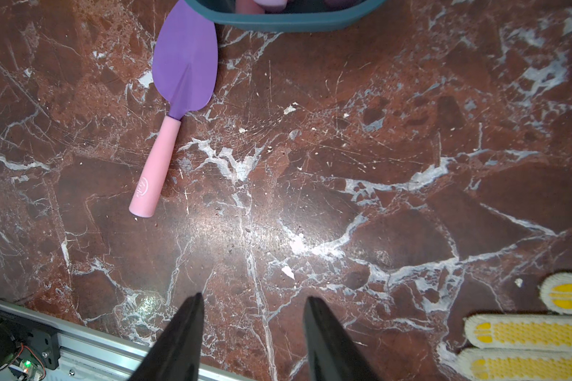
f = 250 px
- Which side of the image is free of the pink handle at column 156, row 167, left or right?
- Right
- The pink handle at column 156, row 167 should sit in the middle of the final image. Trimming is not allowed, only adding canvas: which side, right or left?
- Left
